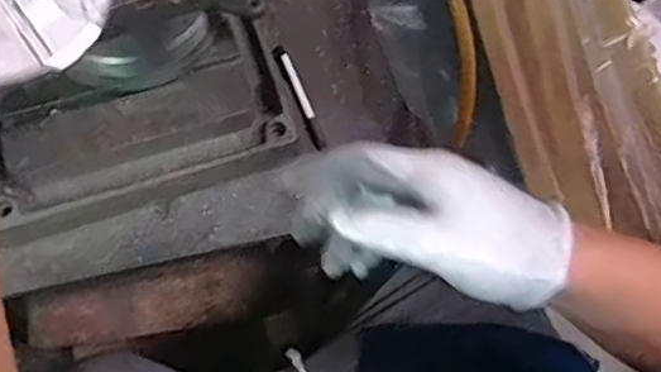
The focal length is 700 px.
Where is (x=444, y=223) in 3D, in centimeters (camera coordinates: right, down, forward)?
(5.5, 1.7, 35.4)

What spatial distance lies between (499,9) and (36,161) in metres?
0.447

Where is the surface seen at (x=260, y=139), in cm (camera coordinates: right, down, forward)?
(-6.9, -4.7, 68.1)

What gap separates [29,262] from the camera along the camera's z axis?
26.61 inches

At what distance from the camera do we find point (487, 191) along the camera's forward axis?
37.2cm

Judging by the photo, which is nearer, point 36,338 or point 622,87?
point 622,87

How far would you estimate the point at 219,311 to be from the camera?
106.6 centimetres

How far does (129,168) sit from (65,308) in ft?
1.146

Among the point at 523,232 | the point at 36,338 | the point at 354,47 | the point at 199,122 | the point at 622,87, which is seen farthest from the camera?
the point at 36,338

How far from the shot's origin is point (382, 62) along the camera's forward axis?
0.752 meters

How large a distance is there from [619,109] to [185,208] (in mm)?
411

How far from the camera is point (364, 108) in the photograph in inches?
29.17

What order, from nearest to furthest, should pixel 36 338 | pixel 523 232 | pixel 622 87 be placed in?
pixel 523 232, pixel 622 87, pixel 36 338

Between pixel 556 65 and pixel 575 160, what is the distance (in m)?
0.080

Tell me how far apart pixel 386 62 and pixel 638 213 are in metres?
0.307

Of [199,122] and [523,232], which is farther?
[199,122]

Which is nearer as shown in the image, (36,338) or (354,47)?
(354,47)

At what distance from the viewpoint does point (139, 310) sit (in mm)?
994

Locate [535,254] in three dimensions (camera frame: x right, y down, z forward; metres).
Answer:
(0.099, 0.031, 0.355)

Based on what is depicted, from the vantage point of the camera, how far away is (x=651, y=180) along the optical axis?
54.2 cm

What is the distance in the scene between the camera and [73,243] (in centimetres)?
68.2

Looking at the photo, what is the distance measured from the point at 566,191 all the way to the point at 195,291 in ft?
2.048

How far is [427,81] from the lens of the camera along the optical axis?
73.1 centimetres
